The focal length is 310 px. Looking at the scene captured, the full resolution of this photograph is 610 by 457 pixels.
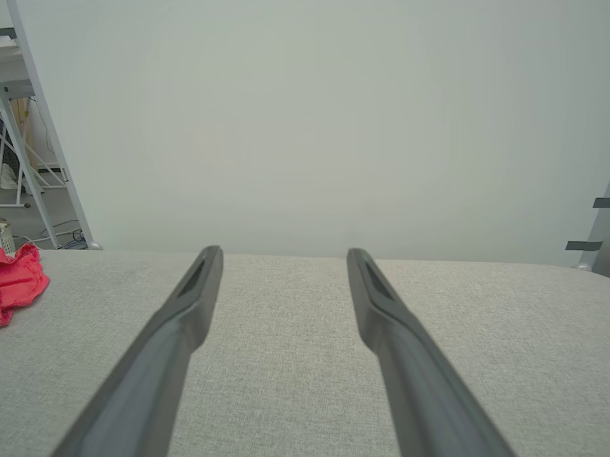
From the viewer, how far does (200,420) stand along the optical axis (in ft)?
0.770

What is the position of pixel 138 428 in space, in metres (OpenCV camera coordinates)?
(-0.031, 0.037, 0.054)

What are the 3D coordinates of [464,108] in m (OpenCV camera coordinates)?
(0.281, -0.214, 0.573)

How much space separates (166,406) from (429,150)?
637mm

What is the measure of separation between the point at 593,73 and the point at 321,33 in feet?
1.478

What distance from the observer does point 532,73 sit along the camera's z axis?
0.538 meters

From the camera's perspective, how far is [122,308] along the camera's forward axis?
35.6 cm

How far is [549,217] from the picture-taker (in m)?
0.644

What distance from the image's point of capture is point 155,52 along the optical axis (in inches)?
23.02

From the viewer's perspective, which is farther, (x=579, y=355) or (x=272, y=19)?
(x=272, y=19)

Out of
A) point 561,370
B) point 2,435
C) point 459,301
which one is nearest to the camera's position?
point 2,435

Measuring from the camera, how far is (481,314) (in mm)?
356

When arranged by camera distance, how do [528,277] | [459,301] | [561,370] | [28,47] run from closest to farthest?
1. [561,370]
2. [459,301]
3. [528,277]
4. [28,47]

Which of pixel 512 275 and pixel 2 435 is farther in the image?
pixel 512 275

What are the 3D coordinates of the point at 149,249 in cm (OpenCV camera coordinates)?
(-42.1, 5.7, 80.1)

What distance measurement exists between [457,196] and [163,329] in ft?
2.199

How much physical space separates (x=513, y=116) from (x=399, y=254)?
1.086ft

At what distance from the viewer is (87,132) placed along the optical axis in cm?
67.8

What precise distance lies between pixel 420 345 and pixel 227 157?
0.649 m

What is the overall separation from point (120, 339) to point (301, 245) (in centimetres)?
47.1

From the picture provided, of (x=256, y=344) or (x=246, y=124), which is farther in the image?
(x=246, y=124)

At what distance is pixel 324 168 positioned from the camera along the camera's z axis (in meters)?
0.650

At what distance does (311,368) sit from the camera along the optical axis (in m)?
0.281
